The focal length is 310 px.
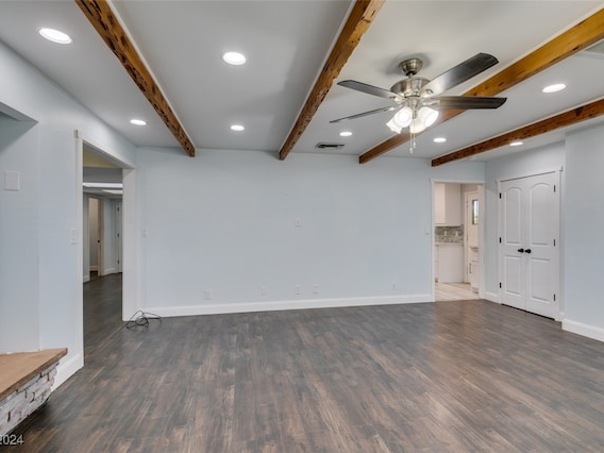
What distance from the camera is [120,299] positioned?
5.67m

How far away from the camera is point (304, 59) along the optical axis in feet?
7.28

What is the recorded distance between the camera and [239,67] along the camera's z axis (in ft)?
7.68

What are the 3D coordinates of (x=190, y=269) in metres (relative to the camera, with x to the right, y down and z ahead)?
(-1.69, 0.66, 4.72)

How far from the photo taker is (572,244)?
3.87m

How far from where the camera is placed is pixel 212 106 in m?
3.12

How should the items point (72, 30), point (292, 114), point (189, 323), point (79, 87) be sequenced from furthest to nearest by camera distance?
point (189, 323) → point (292, 114) → point (79, 87) → point (72, 30)

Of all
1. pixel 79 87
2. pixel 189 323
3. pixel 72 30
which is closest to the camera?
pixel 72 30

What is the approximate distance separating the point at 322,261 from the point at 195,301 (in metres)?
2.09

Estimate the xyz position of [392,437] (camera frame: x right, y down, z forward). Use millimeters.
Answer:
(570, 1323, 1932)

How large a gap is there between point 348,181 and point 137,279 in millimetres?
3592

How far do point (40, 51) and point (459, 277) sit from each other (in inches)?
318

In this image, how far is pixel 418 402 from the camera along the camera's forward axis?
231 centimetres

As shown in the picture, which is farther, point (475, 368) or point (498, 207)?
point (498, 207)

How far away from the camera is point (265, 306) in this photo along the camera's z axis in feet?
16.1

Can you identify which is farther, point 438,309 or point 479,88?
point 438,309

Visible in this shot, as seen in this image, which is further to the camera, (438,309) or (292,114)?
(438,309)

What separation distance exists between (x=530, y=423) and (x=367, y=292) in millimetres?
3224

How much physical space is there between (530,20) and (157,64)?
247 centimetres

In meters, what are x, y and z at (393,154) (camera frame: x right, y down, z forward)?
(1.56, -1.21, 5.21)

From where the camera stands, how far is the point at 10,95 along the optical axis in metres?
2.08

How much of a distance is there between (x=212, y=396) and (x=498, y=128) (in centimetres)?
423

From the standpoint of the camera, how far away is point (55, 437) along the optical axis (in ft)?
6.42
